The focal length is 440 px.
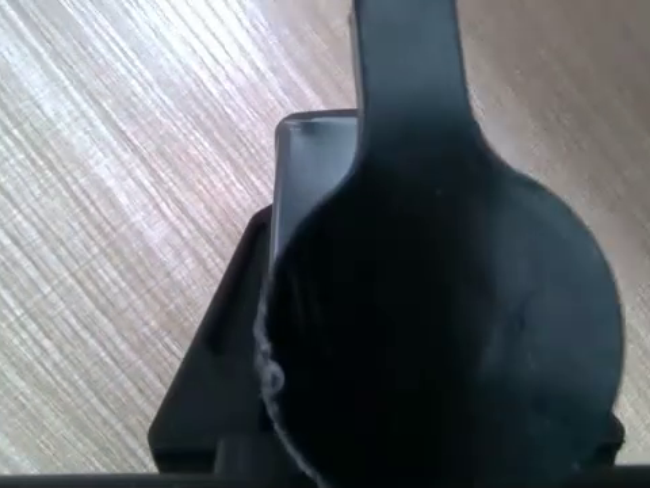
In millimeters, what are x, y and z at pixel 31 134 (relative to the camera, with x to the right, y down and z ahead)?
(-115, -43, 168)

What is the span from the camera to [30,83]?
169 millimetres

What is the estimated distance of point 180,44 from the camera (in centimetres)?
17.9

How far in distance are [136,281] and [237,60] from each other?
0.326 ft

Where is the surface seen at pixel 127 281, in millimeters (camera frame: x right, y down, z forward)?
(-78, 15, 173)

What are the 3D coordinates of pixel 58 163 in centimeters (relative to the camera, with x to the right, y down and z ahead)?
(-10.5, -3.2, 17.0)

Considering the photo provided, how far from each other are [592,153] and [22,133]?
246mm

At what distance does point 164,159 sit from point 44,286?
6.8 centimetres

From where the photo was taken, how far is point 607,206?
8.23 inches

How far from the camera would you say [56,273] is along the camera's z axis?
0.169m

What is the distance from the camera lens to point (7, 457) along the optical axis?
16.6cm

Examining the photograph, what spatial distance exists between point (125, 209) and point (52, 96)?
0.053 metres

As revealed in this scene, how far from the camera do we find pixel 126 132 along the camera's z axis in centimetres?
17.4

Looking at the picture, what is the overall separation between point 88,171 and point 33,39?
0.056 meters

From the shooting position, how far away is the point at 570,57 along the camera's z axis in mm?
210

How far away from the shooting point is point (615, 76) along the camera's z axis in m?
0.213

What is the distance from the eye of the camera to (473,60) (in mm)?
200

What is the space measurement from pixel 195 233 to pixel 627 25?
0.225 m
